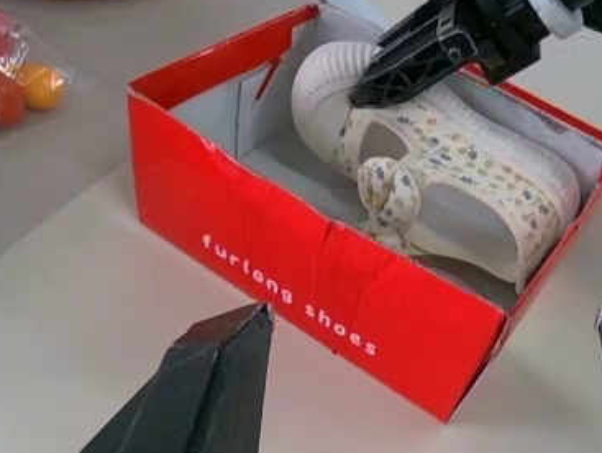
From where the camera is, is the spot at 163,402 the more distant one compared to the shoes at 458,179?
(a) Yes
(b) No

(b)

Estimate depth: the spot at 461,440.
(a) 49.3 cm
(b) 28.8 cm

(b)

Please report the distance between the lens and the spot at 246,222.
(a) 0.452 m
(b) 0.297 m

(b)

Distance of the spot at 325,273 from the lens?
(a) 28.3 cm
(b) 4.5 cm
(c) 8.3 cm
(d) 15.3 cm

(a)

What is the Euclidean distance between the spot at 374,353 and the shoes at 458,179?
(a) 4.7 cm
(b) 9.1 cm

(b)

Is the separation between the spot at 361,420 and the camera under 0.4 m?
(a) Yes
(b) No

(a)

